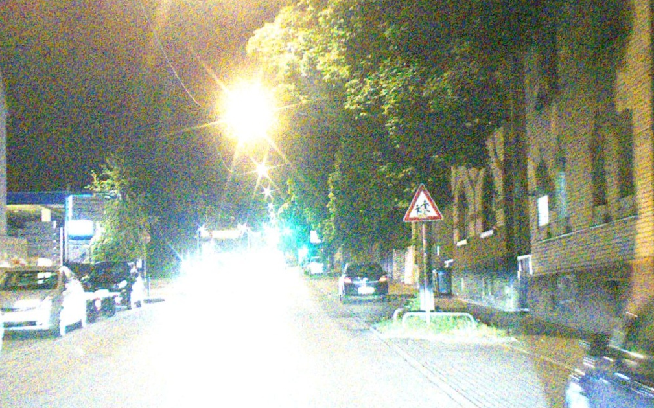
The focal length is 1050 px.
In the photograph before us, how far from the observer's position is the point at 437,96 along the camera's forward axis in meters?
19.5

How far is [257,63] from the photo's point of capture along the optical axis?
2275cm

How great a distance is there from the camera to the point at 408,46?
19907 mm

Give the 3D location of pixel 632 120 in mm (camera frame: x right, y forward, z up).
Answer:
(5488, 19008, 1424)

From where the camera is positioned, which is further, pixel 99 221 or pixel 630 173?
pixel 99 221

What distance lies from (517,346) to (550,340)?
823mm

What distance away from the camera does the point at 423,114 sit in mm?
20246

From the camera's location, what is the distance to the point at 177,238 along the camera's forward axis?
223 feet

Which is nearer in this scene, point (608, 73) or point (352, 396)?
point (352, 396)

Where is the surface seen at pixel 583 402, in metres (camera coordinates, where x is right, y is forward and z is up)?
(1.87, 7.59, -1.38)

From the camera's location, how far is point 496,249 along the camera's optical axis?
30.7 meters

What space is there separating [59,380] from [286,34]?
1016 cm

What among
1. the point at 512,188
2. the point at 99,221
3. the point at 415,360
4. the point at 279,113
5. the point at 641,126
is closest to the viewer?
the point at 415,360

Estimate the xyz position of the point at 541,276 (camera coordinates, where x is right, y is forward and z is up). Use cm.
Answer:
(511, 2490, -165)

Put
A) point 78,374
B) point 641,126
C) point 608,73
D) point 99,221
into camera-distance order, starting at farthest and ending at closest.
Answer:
1. point 99,221
2. point 608,73
3. point 641,126
4. point 78,374

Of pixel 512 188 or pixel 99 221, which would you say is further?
pixel 99 221

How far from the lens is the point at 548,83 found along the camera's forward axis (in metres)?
24.3

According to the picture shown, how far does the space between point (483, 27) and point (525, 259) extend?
8.51 m

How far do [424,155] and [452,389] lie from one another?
379 inches

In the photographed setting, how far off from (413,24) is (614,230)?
5230mm

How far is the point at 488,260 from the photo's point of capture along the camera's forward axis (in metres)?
31.5

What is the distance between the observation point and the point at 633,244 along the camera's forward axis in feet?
60.3

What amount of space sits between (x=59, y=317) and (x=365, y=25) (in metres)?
8.68
